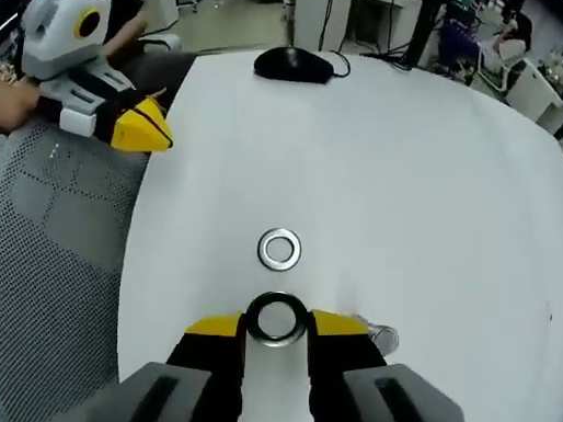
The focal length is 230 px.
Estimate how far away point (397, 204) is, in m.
0.20
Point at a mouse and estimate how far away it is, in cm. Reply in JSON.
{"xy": [287, 64], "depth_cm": 27.4}
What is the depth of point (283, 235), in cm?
19.6
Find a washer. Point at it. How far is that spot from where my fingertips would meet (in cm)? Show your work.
Where the fingertips would meet: pixel (287, 305), depth ≈ 12.8 cm
Washer: pixel (272, 235), depth ≈ 19.7 cm
Ahead = object depth - fingertip depth = 19.7 - 12.8 = 6.9 cm
Right of the fingertips ≈ -0.8 cm
Down from the fingertips ≈ -3.5 cm
Straight-line distance = √(ahead² + right² + down²) = √(6.9² + (-0.8)² + (-3.5)²) = 7.8 cm
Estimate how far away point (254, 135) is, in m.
0.25
